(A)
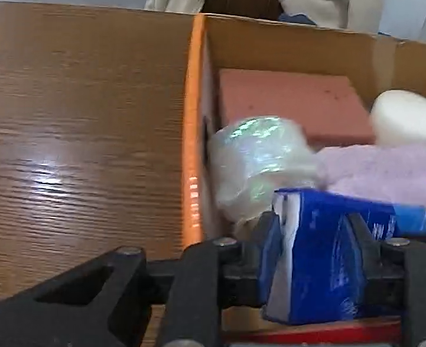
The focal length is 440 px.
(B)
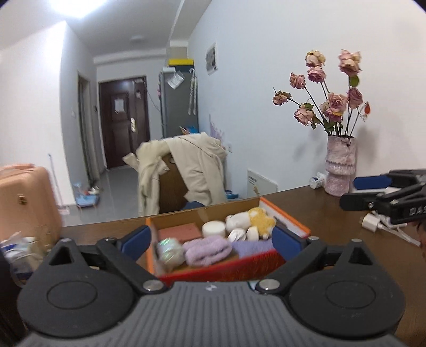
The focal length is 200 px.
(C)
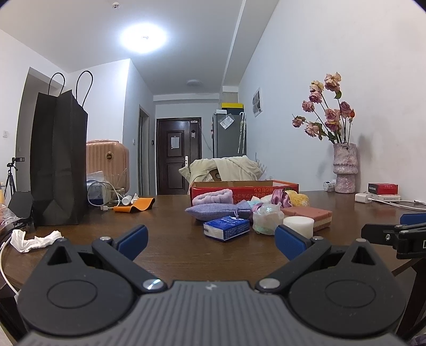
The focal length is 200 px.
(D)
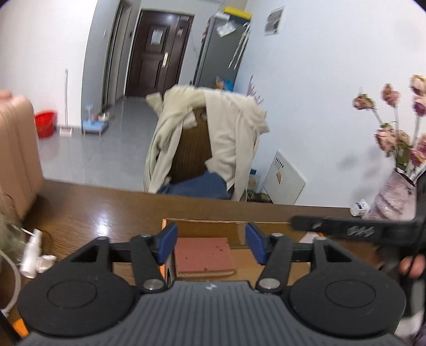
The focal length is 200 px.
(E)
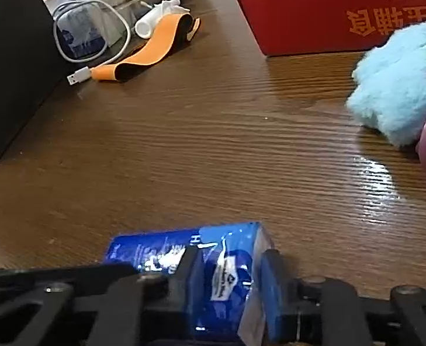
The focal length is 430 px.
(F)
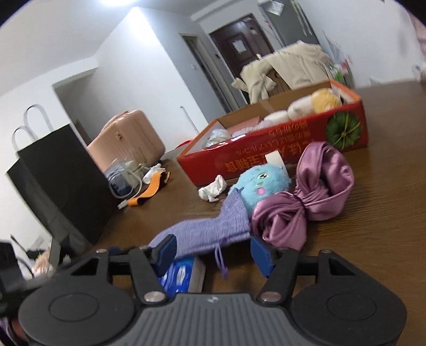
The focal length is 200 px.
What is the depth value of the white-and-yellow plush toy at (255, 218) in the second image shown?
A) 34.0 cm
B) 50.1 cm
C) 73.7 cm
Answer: B
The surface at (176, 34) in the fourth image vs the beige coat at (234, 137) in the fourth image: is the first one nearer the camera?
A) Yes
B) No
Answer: B
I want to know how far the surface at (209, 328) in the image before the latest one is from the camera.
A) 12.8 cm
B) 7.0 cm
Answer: A
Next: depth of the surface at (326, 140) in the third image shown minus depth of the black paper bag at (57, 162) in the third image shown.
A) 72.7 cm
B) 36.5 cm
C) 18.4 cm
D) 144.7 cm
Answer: A
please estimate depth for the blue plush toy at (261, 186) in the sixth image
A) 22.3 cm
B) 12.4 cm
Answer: A
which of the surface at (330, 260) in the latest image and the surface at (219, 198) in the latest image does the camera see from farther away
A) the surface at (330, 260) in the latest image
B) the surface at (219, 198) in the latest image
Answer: B
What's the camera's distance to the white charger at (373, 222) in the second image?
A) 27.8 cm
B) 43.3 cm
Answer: B
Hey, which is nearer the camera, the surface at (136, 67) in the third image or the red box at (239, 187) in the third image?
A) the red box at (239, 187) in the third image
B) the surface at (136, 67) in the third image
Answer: A
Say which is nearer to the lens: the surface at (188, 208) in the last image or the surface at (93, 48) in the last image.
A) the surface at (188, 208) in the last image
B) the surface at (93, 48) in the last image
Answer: A
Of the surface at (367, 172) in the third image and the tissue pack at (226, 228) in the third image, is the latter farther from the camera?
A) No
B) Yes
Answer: A
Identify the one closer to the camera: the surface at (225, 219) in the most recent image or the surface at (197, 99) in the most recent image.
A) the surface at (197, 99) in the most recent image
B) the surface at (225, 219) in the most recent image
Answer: B
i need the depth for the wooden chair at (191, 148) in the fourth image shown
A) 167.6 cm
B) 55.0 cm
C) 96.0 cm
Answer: C
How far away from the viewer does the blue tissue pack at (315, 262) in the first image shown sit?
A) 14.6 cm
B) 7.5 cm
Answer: A
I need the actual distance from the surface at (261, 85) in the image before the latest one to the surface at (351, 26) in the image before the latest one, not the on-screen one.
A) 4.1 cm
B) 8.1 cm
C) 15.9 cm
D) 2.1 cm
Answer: B
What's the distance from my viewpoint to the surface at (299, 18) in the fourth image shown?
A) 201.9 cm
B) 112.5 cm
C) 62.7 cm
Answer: B
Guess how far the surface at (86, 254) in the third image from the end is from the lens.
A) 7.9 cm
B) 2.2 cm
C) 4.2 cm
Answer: A
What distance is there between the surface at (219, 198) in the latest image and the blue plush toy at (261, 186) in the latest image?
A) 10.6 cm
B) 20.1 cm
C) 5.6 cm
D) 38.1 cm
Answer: A
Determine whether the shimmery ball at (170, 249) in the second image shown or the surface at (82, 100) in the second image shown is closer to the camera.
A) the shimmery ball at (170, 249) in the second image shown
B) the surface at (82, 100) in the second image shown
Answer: A
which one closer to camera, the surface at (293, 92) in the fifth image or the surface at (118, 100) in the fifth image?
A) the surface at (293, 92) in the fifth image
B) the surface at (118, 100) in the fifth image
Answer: A
